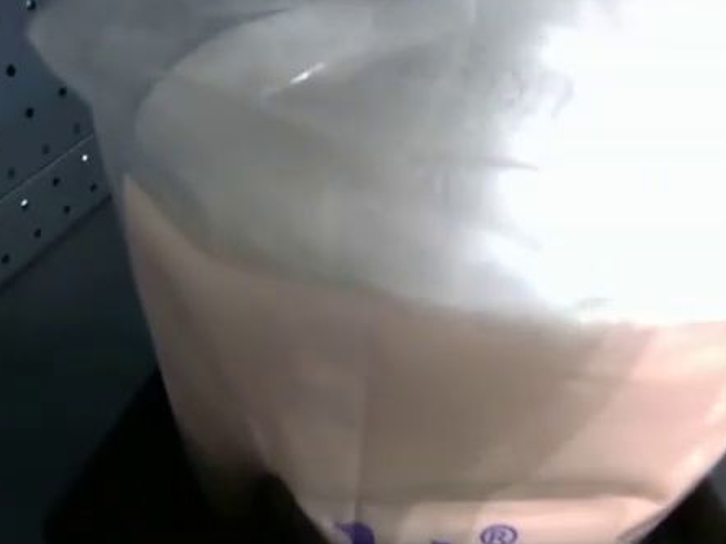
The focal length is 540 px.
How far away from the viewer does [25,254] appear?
34.2 cm

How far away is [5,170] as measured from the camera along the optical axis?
0.313 meters

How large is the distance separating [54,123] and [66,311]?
0.375ft

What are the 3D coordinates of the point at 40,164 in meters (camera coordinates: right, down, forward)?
(-0.195, -0.065, 0.331)

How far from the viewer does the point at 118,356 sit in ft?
1.076

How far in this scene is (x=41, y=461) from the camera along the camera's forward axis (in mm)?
276

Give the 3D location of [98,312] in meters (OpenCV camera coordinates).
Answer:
(-0.166, 0.026, 0.342)

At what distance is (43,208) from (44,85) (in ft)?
0.244

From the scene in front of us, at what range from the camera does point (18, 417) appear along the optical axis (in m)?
0.290

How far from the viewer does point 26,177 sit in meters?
0.326

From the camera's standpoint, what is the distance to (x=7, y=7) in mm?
286

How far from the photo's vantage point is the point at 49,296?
34.1cm

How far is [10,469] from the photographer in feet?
0.888

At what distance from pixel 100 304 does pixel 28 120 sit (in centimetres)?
11.5

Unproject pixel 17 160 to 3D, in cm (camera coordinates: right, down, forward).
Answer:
(-20.0, -6.4, 31.7)
